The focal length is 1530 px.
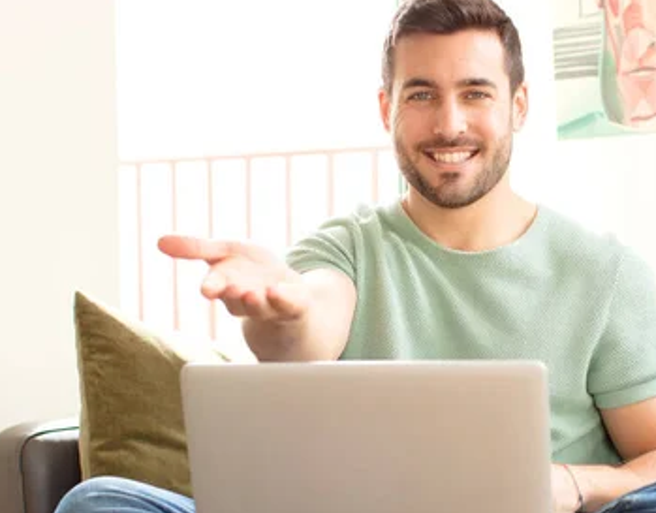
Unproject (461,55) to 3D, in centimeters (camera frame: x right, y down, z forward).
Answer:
(19, -28, 216)

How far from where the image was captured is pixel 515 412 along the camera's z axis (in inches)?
59.6

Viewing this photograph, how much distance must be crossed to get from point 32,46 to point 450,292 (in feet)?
4.20

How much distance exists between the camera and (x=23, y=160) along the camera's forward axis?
3.02 meters

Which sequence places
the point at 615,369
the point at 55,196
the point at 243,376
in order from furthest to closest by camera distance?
the point at 55,196, the point at 615,369, the point at 243,376

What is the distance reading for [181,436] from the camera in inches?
84.6

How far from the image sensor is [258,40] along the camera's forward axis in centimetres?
505

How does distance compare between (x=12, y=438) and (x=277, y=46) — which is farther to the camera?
(x=277, y=46)

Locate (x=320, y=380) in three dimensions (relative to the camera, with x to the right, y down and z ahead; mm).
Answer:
(-8, 126, 1547)

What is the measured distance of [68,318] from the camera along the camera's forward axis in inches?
121

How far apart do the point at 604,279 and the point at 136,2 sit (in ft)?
11.4

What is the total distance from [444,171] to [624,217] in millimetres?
1140

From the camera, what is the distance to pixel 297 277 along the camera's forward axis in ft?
6.08

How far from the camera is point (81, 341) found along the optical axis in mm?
2204

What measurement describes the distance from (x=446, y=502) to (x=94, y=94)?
5.87 feet

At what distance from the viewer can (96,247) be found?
10.2 feet

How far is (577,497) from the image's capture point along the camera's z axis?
1868mm

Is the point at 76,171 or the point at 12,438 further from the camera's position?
the point at 76,171

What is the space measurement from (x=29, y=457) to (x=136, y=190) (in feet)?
10.2

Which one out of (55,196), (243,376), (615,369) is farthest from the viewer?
(55,196)

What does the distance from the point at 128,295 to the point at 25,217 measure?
228 centimetres

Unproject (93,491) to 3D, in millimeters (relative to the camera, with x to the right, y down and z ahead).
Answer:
(-287, 288, 1880)

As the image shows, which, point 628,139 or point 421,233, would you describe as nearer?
point 421,233
